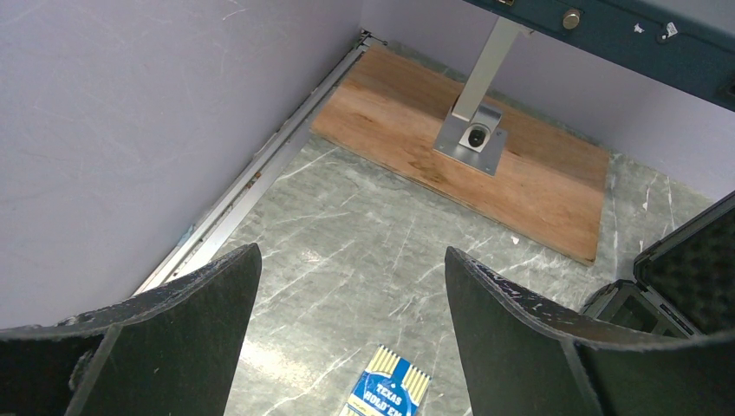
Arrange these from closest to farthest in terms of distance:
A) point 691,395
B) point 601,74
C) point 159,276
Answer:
1. point 691,395
2. point 159,276
3. point 601,74

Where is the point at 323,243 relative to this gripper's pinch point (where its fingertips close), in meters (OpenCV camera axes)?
(-0.047, 0.023, 0.319)

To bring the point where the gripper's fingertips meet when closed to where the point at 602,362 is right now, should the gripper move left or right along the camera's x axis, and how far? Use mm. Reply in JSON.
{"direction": "right", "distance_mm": 38}

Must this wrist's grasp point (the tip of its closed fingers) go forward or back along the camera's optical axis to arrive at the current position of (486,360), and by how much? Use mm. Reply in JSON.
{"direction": "back", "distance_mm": 51}

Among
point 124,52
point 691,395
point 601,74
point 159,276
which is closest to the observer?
point 691,395

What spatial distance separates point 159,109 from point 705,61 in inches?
16.81

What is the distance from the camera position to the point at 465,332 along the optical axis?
119 millimetres

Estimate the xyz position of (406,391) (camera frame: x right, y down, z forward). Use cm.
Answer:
(4.1, 18.5, 38.0)

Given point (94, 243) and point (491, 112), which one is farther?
point (491, 112)

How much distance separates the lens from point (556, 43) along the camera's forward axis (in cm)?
55.9

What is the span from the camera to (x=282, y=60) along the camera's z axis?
1.591 ft

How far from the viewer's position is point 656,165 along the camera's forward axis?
2.070ft

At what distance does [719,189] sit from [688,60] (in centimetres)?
51.2

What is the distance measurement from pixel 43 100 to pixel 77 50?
39 millimetres

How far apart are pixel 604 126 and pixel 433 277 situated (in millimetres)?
414

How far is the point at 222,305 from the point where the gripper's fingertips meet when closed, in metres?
0.054

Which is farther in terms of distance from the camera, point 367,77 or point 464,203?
point 367,77

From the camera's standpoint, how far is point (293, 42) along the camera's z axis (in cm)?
48.8

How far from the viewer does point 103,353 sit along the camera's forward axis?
0.061 m

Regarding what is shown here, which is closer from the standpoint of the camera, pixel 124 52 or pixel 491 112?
pixel 124 52

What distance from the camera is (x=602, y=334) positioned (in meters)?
0.066

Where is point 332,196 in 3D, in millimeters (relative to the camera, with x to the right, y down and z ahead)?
(-46, -19, 502)

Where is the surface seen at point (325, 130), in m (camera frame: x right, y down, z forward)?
(-0.059, -0.115, 0.540)

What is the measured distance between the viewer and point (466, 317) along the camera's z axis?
0.384ft

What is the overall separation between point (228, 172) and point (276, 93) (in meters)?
0.128

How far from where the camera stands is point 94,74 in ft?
0.873

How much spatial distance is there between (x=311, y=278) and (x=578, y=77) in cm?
51.1
